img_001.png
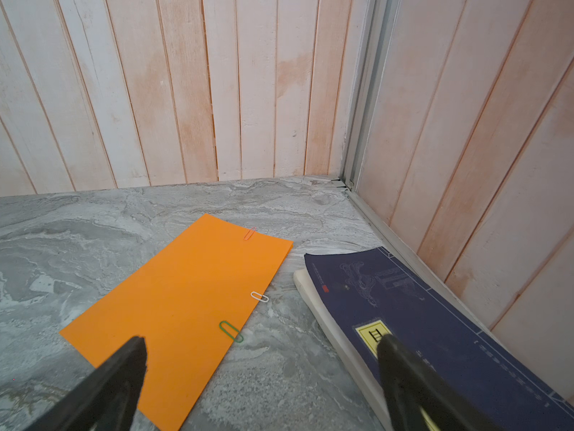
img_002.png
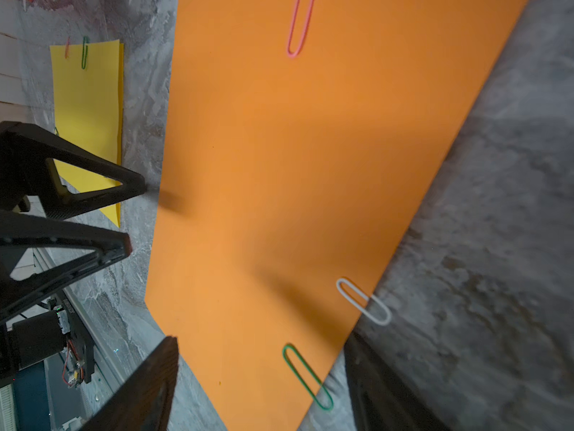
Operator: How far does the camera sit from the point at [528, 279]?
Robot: 0.07 m
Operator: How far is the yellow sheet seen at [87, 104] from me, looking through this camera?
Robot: 0.23 m
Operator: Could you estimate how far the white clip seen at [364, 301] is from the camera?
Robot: 0.10 m
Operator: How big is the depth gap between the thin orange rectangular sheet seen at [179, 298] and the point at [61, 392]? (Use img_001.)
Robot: 0.08 m
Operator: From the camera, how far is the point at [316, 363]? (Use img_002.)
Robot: 0.11 m
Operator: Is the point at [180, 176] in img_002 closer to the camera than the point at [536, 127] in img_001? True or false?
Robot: True
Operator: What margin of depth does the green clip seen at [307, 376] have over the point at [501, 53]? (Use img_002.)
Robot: 0.05 m
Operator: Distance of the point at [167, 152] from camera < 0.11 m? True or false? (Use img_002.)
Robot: False
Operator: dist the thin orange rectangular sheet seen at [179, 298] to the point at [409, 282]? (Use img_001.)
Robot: 0.25 m
